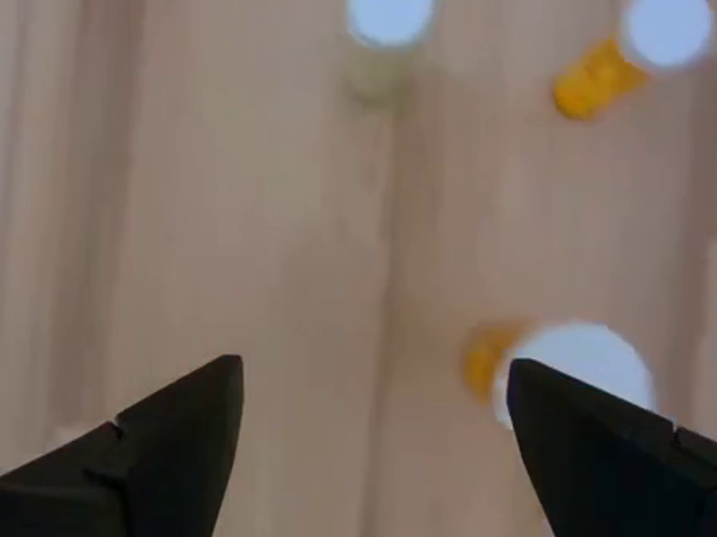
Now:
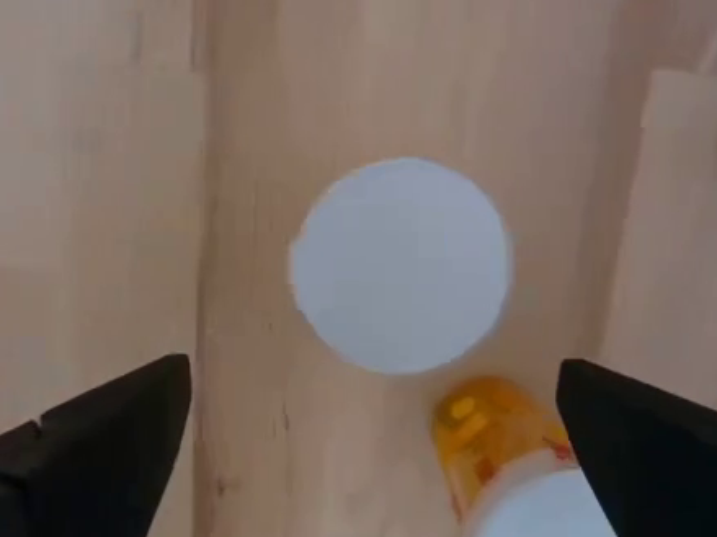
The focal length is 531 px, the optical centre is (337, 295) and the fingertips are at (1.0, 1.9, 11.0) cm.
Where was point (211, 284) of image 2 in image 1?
[385, 394]
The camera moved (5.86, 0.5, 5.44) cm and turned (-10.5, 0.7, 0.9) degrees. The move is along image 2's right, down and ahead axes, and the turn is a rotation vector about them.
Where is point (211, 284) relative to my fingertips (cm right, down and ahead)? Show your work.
Match in image 1: (385, 394)
Lens distortion: small
Without the rotation = (385, 394) rotated by (10.5, -0.7, -0.9) degrees = (378, 295)
Disparity in x = 378 - 211 = 167 px
Pixels from centre = 378 - 337 = 41 px
Depth = (focal length × move right - pixels from centre × move ahead) / disparity = (531 × 5.86 - 41 × 5.44) / 167 = (3111.66 - 223.04) / 167 = 2888.62 / 167 = 17.3 cm
Right of the camera = (x - centre x) × depth / focal length = (211 - 337) × 17.3 / 531 = -4.1 cm
Down from the camera = (y - centre y) × depth / focal length = (284 - 295) × 17.3 / 531 = -0.4 cm
Offset = (right, down, depth) - fingertips = (-4.1, -0.4, 17.3) - (1.0, 1.9, 11.0) = (-5.1, -2.3, 6.3) cm
Between the fingers? no
